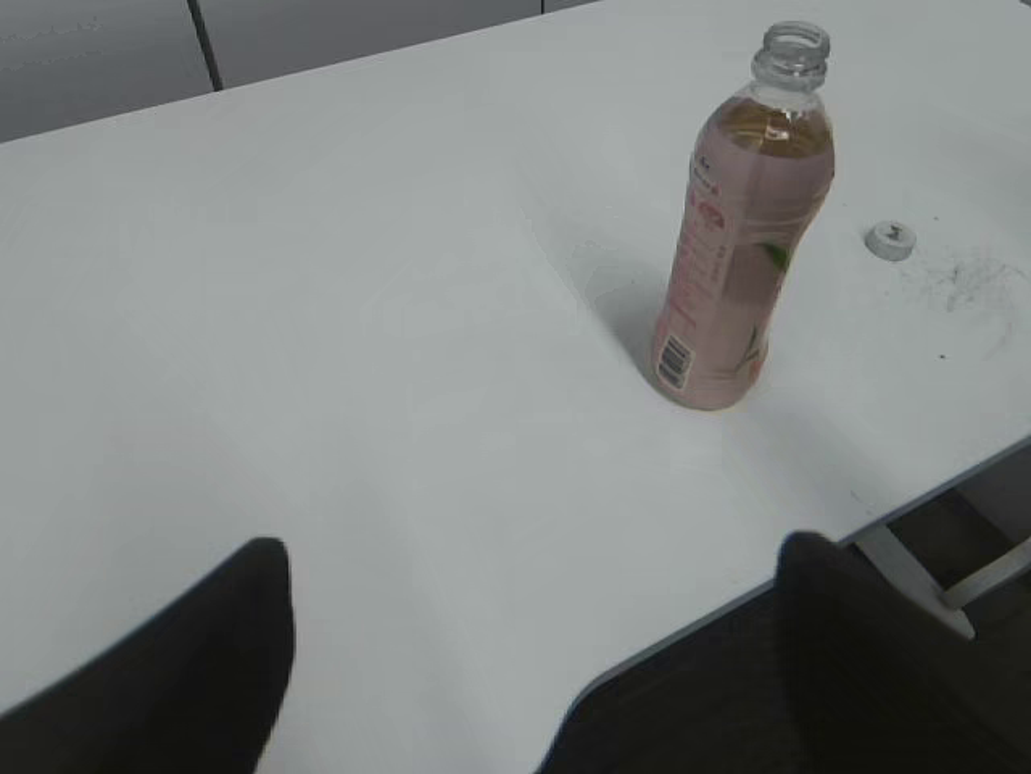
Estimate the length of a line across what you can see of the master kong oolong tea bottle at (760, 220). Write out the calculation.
Actual size ≈ 5.6 cm
Edges: (686, 192), (802, 236)
Size in pixels = sqrt((802 - 686)^2 + (236 - 192)^2) = 124 px
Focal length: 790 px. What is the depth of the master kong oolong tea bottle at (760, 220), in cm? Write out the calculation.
Distance from the camera = focal length * actual size / size in pixels = 790 * 5.6 / 124 = 35.7 cm
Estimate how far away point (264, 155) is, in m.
0.637
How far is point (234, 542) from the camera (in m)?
0.411
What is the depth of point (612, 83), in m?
0.713
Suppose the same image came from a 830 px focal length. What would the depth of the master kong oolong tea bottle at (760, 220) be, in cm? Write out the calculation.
Distance from the camera = focal length * actual size / size in pixels = 830 * 5.6 / 124 = 37.5 cm
